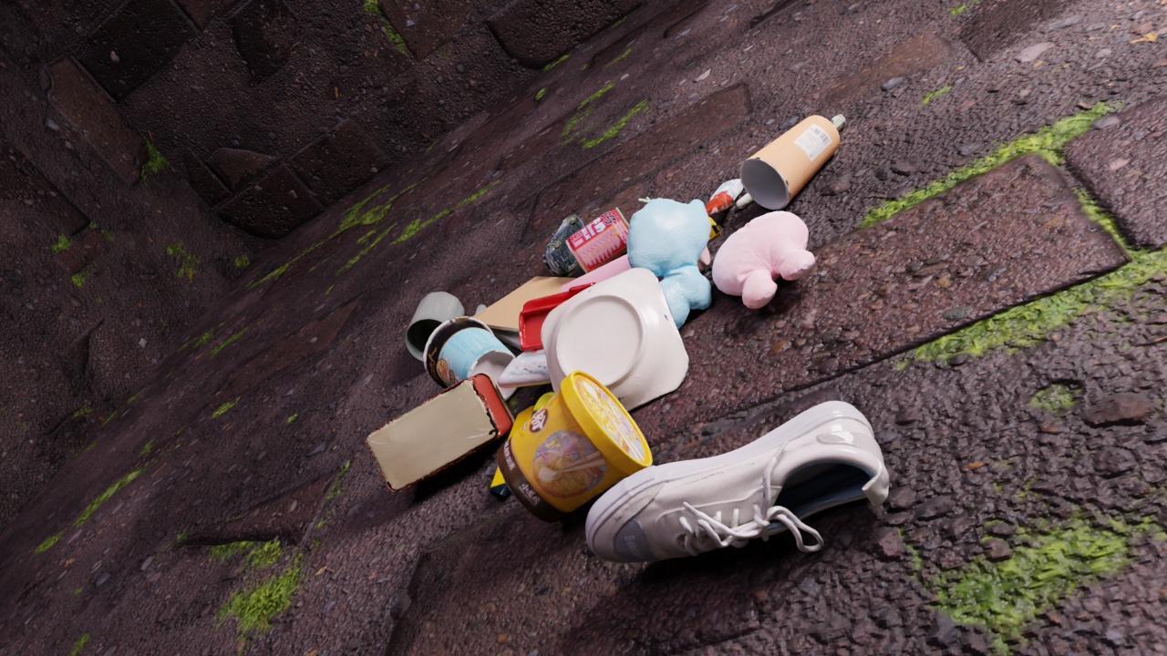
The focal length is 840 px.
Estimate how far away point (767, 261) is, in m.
0.914
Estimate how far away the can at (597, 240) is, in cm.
125.7
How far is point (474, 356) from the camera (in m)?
1.080
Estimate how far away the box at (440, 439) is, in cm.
102.5
